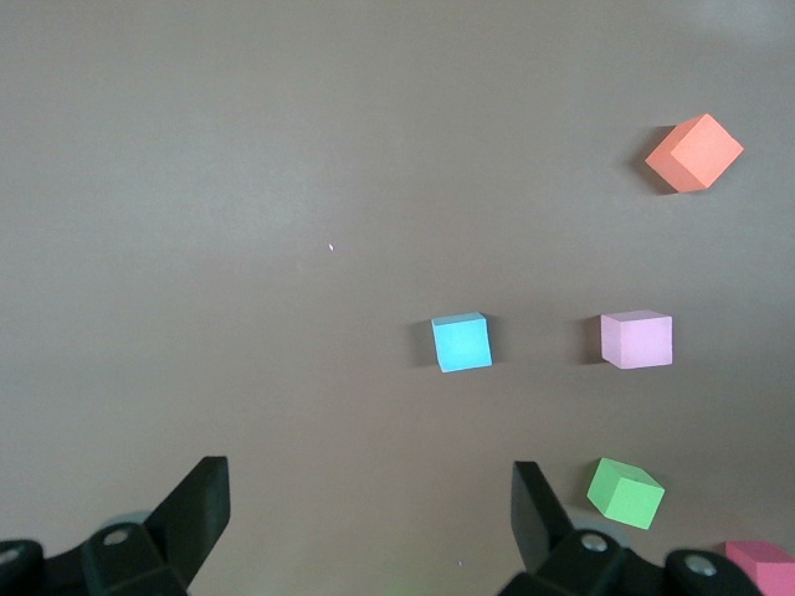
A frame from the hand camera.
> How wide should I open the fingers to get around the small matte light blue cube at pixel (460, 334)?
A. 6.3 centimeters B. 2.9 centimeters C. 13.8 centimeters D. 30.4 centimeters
A. 6.3 centimeters
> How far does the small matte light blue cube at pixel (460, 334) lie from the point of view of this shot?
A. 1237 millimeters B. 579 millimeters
B. 579 millimeters
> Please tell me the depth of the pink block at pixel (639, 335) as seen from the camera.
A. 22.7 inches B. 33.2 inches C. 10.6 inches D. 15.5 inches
A. 22.7 inches
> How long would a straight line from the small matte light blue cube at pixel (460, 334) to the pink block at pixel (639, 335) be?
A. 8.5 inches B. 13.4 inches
A. 8.5 inches
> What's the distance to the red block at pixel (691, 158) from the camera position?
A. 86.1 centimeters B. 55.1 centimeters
B. 55.1 centimeters
